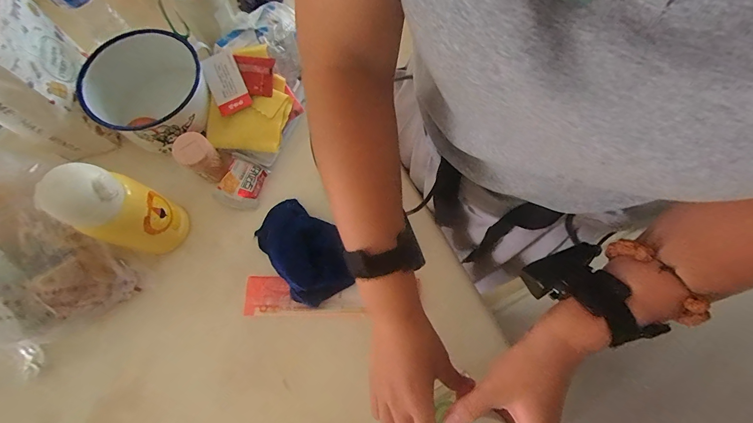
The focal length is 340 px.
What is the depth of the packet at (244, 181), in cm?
54.9
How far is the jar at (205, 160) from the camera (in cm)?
52.4
